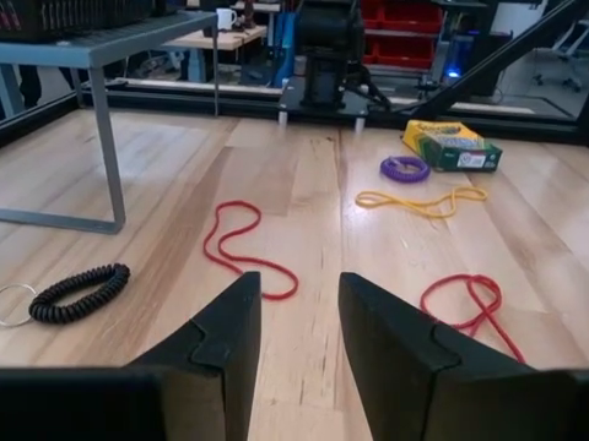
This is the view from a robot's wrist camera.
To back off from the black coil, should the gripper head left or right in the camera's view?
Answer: right
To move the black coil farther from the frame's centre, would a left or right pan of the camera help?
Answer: right
